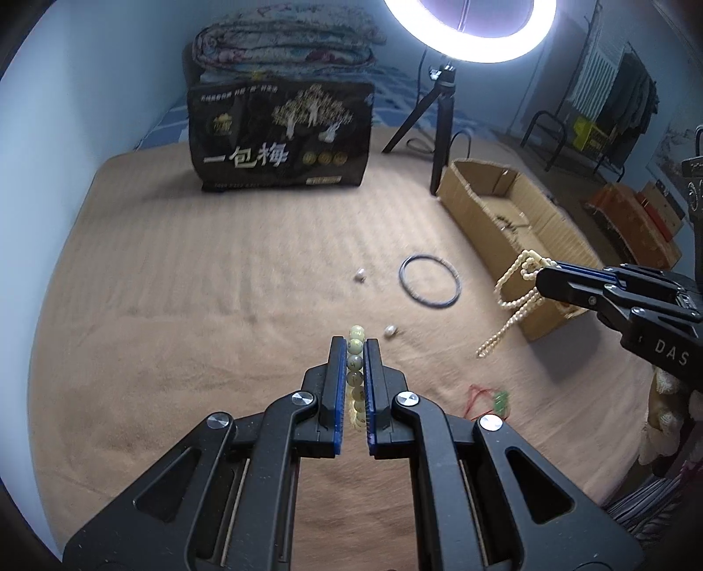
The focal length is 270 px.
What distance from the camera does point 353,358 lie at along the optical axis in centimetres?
11.4

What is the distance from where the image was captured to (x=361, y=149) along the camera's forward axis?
325 millimetres

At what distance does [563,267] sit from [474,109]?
2044 millimetres

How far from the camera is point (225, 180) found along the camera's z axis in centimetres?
31.8

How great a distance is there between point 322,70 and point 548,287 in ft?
3.623

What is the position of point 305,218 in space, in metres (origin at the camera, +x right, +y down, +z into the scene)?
(-0.057, -0.071, 0.317)

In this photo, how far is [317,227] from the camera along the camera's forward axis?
310 millimetres

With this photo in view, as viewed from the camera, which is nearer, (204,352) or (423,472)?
(423,472)

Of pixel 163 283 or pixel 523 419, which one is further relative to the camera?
pixel 163 283

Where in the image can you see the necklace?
(514,303)

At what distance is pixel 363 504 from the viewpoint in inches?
5.98

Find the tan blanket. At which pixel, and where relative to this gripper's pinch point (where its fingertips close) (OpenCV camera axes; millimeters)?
(176, 308), offset (-171, -4, 92)

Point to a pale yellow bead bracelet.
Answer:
[356,374]

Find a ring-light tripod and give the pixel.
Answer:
(440, 132)

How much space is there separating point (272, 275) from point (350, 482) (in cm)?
20.3

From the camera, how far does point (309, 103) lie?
0.894 feet

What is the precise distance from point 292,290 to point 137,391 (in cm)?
18.3

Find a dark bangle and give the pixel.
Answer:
(429, 281)

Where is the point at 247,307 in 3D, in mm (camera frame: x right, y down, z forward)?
(-97, 28, 237)

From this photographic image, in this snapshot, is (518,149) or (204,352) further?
(518,149)

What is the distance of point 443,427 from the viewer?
0.065m

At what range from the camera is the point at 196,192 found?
322 mm

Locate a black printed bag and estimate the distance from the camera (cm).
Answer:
[281,141], 30.1 cm
